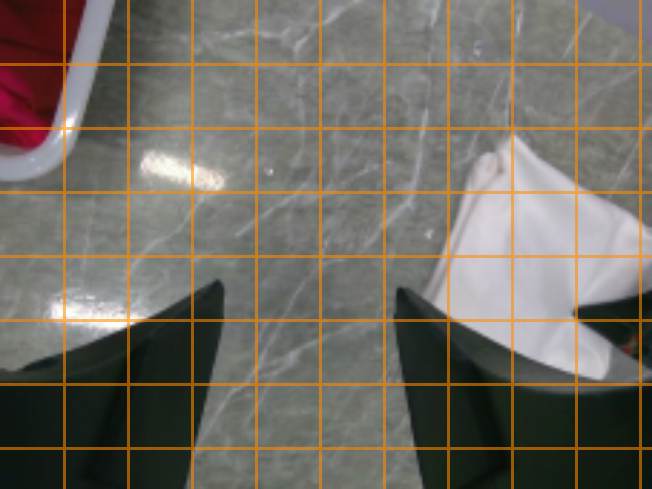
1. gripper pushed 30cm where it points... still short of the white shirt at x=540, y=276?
no
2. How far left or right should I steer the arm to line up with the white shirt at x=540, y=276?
right: 25.5cm
